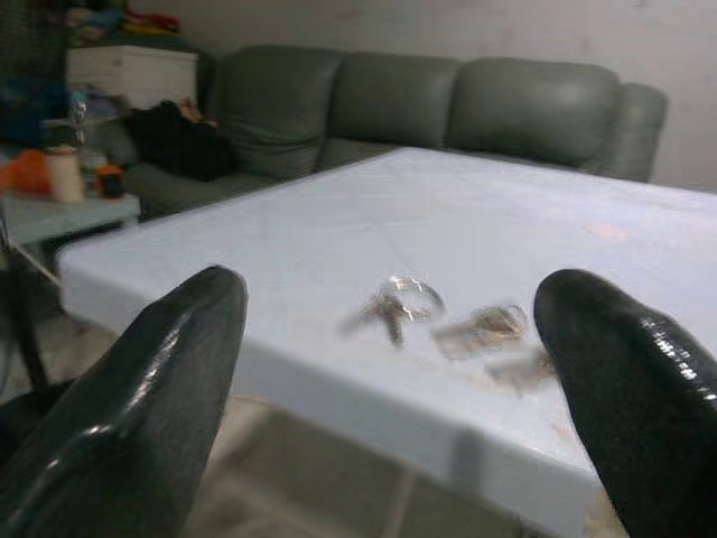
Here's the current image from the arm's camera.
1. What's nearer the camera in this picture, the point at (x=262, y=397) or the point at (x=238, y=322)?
point at (x=238, y=322)
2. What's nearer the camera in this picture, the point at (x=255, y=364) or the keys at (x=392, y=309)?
point at (x=255, y=364)
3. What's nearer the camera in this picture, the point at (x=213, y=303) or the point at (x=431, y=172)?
point at (x=213, y=303)
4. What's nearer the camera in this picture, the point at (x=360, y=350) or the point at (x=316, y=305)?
point at (x=360, y=350)
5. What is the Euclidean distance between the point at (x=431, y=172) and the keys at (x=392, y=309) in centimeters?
49.0
